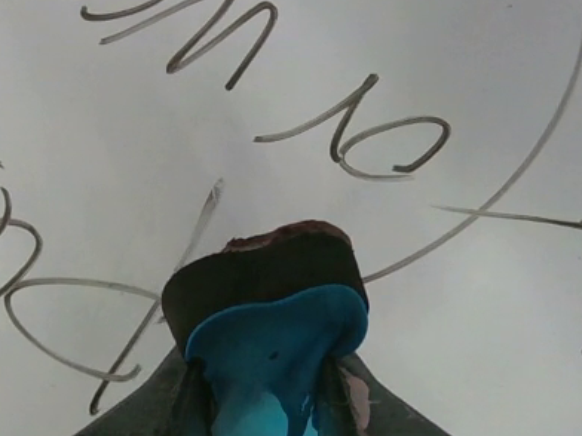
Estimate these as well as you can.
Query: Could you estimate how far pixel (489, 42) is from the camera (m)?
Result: 0.202 m
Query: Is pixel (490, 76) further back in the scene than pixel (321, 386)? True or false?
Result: True
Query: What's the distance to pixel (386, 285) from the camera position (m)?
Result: 0.194 m
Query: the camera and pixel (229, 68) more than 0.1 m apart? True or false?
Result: True
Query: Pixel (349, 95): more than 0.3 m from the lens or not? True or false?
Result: False
